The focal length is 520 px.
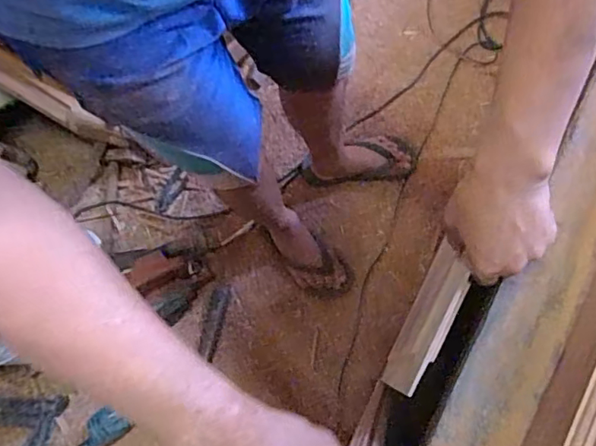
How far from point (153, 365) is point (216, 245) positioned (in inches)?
38.74

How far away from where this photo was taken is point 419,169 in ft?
4.149

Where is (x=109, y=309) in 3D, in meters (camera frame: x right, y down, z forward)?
(-0.118, 0.058, 0.361)

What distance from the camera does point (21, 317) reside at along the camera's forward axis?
338 mm

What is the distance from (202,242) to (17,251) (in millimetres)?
1007

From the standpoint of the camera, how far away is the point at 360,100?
134.6 cm

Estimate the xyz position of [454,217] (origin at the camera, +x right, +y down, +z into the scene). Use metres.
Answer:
(0.145, -0.004, 0.467)

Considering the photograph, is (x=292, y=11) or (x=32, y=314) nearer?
(x=32, y=314)

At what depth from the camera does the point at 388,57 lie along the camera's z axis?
4.529 feet

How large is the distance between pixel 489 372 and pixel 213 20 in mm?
496

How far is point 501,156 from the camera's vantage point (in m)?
0.394

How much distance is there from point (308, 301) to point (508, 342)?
2.618 feet

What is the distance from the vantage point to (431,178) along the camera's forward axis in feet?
4.097

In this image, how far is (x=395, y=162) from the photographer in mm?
1262

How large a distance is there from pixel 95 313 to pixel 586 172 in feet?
1.556

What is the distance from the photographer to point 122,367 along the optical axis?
354mm

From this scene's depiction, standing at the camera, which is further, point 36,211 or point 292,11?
point 292,11

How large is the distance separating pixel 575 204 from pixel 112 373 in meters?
0.452

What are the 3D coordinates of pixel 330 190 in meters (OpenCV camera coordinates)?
(0.089, -0.076, 1.318)

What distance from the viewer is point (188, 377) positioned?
0.366 m
